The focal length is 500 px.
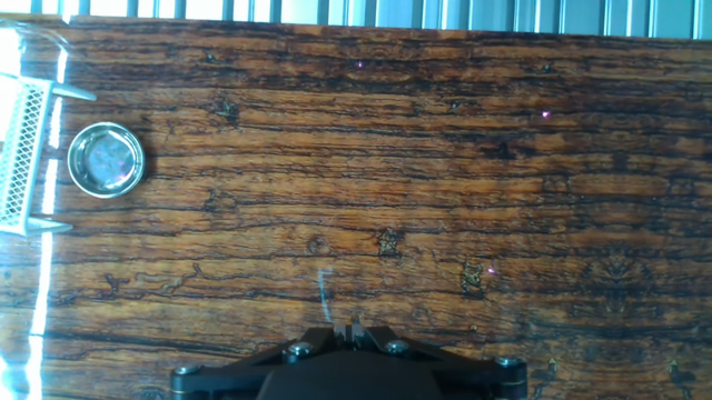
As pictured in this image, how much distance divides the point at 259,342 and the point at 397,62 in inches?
10.95

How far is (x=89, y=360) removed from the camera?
441 mm

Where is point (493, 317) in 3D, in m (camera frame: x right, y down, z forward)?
(0.119, 0.108, 0.448)

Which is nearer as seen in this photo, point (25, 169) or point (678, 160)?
point (25, 169)

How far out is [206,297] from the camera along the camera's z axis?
0.445 metres

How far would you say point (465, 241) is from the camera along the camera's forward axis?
0.448 meters

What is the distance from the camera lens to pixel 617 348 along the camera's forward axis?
451mm

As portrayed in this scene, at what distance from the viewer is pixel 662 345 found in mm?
451

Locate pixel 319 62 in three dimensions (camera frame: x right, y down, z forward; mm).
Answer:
(-35, -119, 448)

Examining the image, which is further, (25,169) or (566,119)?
(566,119)

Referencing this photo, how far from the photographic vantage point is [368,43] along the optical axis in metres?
0.449

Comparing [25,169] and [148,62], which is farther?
[148,62]

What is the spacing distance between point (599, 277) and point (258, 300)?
0.304 metres

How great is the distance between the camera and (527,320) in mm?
449

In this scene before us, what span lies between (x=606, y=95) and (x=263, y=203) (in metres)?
0.323

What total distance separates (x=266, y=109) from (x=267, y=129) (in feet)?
0.058

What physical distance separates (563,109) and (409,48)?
0.148 metres

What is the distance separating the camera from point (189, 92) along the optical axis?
0.445 meters

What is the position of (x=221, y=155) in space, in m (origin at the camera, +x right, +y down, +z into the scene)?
(-0.122, -0.036, 0.446)

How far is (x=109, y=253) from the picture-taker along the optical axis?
17.41 inches

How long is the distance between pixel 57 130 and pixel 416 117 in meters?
0.315
